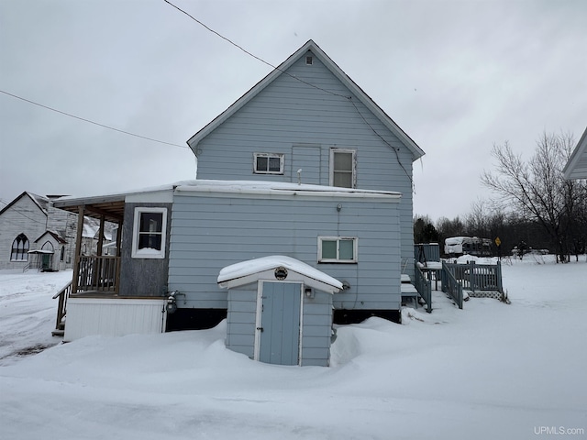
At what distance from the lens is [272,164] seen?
12.7 m

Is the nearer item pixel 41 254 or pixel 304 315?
pixel 304 315

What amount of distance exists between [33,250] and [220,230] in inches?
1298

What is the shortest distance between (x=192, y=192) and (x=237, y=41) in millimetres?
4825

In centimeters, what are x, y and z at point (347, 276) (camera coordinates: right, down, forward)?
(144, 152, 918)

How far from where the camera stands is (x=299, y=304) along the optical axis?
7.20m

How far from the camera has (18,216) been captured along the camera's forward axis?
34.9 metres

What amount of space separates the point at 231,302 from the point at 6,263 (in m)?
38.4

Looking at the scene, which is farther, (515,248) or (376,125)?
(515,248)

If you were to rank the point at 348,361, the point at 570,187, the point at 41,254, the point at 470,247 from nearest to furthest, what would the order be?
the point at 348,361, the point at 570,187, the point at 41,254, the point at 470,247

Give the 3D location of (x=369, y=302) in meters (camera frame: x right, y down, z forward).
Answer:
(2.04, 2.24, 9.21)

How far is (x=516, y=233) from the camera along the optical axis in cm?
4022

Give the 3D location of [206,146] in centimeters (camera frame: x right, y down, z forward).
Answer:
(-320, -272, 1261)

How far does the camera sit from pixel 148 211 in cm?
917

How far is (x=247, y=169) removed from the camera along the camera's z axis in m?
12.5

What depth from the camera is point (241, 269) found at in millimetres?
7180

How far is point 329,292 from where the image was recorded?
23.6 feet

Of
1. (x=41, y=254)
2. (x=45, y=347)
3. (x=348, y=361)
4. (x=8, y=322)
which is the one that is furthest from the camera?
(x=41, y=254)

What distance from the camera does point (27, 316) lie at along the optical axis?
12000mm

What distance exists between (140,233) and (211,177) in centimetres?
395

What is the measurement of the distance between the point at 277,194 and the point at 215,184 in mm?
1751

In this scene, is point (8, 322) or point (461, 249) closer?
point (8, 322)

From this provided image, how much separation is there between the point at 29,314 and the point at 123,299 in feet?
21.2
